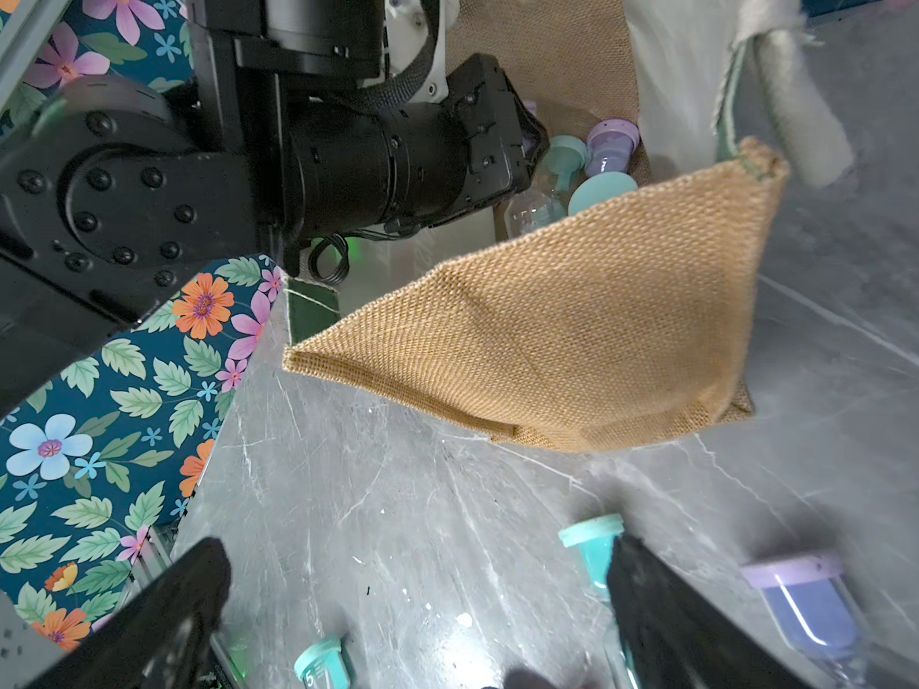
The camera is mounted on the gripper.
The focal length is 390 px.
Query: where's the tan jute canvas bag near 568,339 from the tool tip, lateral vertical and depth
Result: right: 7.2cm, up: 0.9cm, forward: 9.4cm
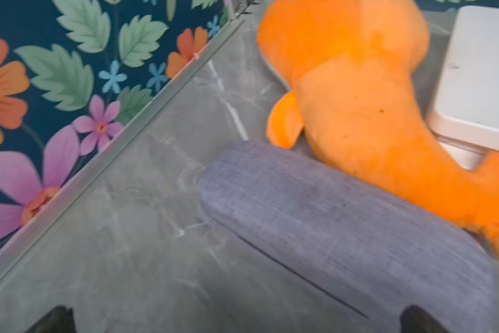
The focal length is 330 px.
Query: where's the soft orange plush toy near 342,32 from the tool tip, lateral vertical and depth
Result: right: 6.6cm, up: 4.5cm, forward: 16.3cm
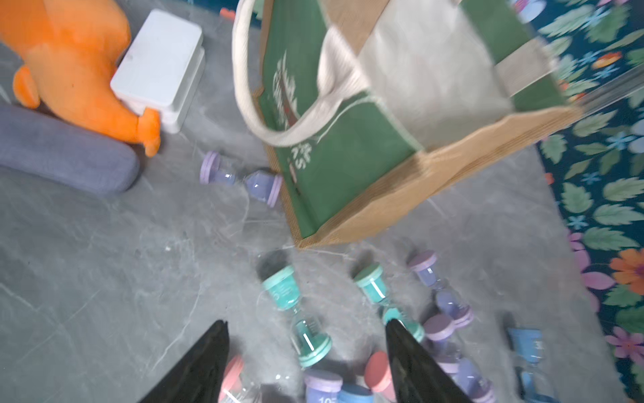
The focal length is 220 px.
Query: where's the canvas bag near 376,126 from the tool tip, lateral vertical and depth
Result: right: 3.7cm, up: 6.6cm, forward: 7.0cm
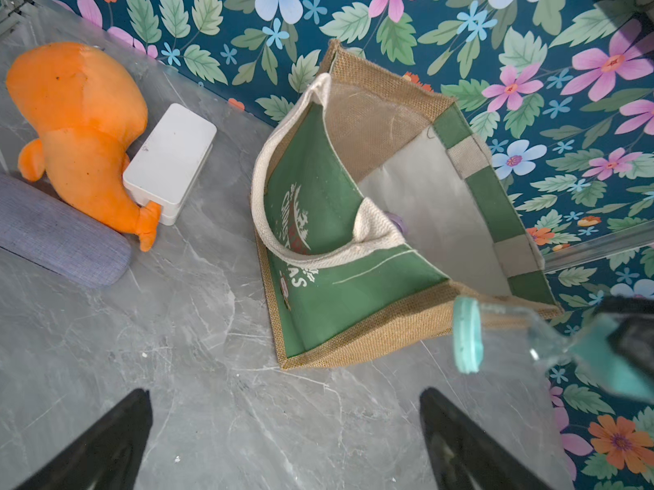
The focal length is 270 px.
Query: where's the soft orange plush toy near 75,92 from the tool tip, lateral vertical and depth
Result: left: 21.9cm, up: 9.3cm, forward: 25.4cm
